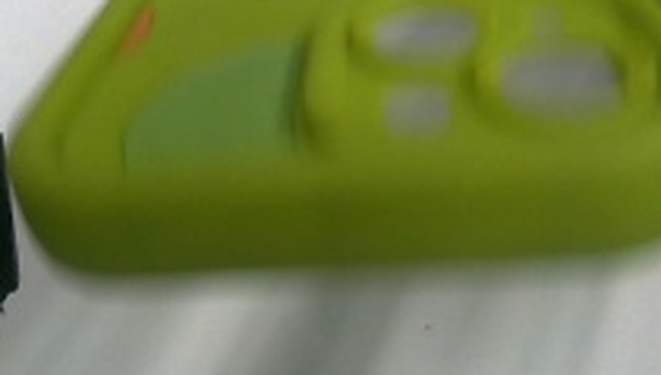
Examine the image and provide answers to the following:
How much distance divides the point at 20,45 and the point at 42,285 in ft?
0.261

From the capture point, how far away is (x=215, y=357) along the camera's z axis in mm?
182

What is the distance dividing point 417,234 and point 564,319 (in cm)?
14.2

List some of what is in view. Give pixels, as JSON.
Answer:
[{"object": "green phone case", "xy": [376, 74]}]

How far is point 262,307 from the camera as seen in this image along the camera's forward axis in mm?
189

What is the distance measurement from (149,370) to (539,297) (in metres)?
0.111

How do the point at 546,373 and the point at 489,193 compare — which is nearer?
the point at 489,193

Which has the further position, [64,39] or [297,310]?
[64,39]

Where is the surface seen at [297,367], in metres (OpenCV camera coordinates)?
(-0.009, 0.046, 0.185)

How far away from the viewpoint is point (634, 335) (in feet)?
0.678

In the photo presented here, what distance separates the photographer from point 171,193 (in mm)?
79

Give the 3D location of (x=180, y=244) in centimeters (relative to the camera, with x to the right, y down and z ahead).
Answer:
(-1.8, 0.7, 8.1)

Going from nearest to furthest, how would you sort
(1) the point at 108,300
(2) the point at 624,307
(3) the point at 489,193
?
(3) the point at 489,193
(1) the point at 108,300
(2) the point at 624,307

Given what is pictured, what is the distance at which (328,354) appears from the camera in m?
0.187

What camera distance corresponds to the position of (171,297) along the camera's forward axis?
0.609ft

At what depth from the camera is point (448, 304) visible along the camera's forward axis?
200mm

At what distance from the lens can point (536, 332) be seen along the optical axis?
20.1 cm
